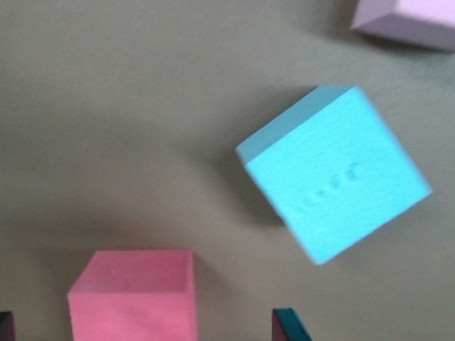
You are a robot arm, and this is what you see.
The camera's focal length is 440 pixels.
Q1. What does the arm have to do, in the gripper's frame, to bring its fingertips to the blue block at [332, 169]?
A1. Right: 8.1 cm / up: 5.1 cm / forward: 3.2 cm

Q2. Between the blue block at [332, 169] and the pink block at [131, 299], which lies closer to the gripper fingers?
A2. The pink block

